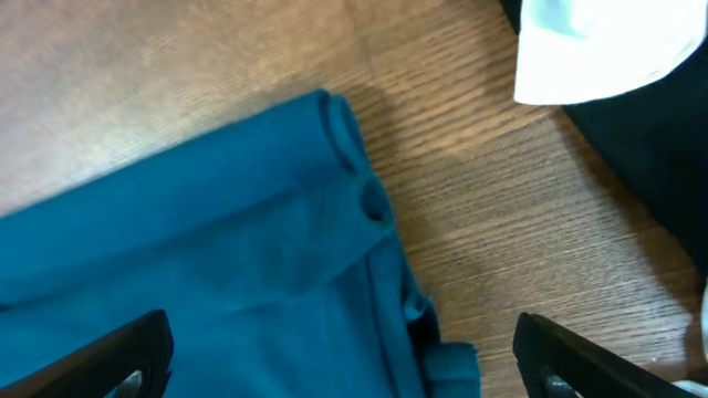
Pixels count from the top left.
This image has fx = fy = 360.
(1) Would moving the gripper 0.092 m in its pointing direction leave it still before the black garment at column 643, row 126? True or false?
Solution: False
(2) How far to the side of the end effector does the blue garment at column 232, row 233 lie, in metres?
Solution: 0.050 m to the left to line up with the blue garment at column 232, row 233.
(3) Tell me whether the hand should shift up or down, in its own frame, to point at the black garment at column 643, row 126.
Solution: To aim directly at the black garment at column 643, row 126, the end effector must shift, in its own frame, up.
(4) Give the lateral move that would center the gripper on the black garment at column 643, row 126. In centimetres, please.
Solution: About 9.0 cm to the right, I think.
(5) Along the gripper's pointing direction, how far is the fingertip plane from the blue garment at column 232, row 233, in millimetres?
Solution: Close to 59 mm.
